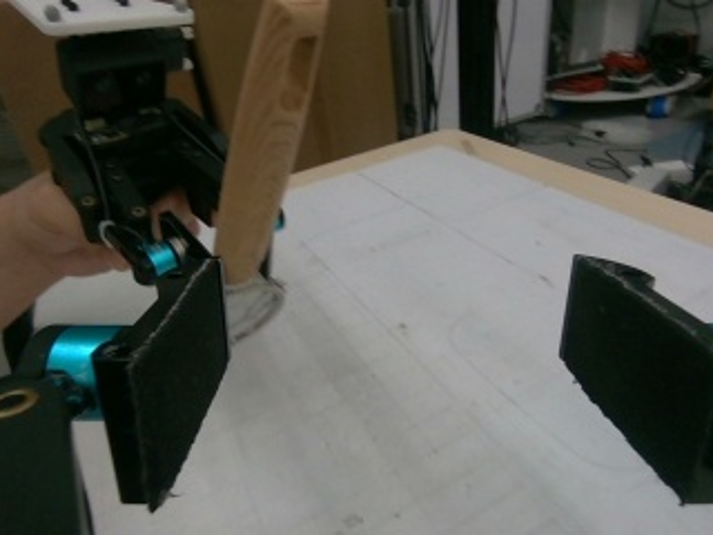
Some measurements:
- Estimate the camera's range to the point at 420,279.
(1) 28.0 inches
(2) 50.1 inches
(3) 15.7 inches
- (3)
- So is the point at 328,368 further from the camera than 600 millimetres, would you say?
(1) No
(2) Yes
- (1)
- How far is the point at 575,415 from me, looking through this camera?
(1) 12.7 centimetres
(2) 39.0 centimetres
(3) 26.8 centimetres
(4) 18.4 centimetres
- (3)
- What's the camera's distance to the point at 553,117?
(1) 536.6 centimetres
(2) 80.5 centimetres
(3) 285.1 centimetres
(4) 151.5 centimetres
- (3)
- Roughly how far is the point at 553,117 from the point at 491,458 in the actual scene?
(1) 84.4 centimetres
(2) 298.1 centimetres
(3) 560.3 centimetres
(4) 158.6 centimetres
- (2)
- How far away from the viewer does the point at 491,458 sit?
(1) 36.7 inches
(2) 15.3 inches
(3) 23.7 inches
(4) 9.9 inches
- (4)
